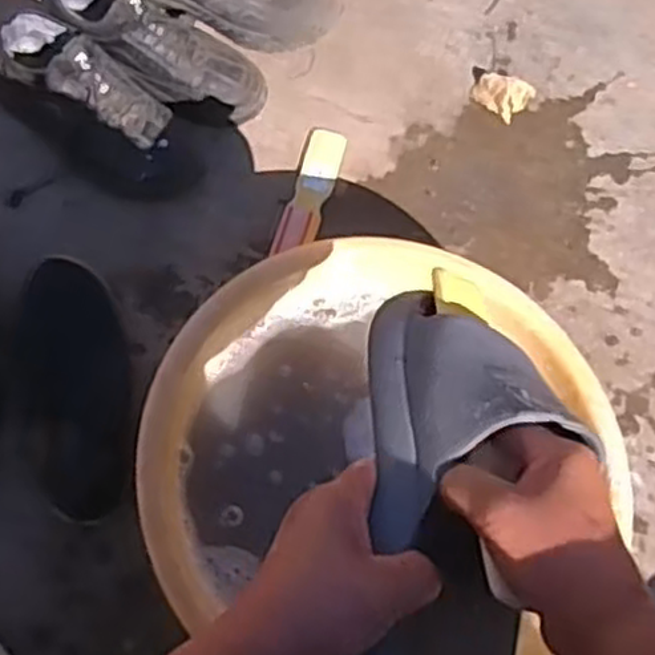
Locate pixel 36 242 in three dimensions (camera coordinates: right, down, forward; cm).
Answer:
(-32.2, -9.4, 95.6)

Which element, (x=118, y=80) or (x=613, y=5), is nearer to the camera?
(x=118, y=80)

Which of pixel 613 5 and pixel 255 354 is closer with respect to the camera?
pixel 255 354

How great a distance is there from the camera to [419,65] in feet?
3.702

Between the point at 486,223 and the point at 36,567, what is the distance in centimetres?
60.2

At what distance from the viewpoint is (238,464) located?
2.777ft

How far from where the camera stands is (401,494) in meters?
0.466

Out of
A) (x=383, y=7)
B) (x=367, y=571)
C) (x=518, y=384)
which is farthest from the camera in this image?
(x=383, y=7)

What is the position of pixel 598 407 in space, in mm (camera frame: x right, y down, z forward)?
(238, 66, 825)

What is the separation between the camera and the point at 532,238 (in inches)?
41.10

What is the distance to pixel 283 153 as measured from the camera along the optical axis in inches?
41.46

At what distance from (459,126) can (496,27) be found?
0.597 feet

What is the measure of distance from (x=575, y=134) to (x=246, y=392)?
0.561 meters

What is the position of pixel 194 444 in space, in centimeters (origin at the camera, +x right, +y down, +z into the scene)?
(-12.5, 10.5, 84.5)

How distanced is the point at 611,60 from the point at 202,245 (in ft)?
1.990

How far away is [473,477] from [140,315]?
57.9cm

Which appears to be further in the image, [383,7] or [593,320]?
[383,7]

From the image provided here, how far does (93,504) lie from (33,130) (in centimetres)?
43.0

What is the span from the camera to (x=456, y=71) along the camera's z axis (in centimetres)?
113.3

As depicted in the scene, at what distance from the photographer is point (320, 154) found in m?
1.057

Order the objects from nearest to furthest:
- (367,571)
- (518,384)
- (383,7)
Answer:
1. (367,571)
2. (518,384)
3. (383,7)

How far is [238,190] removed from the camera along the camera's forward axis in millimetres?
1020

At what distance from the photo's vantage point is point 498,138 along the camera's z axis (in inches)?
43.22
